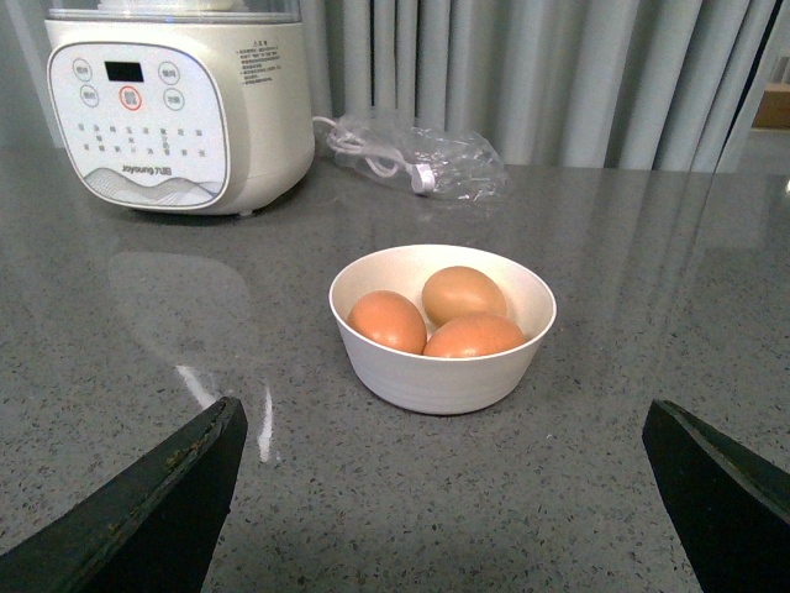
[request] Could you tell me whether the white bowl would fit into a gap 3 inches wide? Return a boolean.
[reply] False
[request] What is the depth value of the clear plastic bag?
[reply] Close to 23.3 inches.
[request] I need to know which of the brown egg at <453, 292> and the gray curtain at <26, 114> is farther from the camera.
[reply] The gray curtain, it's more distant.
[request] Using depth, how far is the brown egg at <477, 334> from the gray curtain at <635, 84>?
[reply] Estimated: 21.9 inches.
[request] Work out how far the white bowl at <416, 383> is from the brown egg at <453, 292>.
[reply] The distance is about 2.8 inches.
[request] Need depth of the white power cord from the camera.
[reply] Around 23.5 inches.
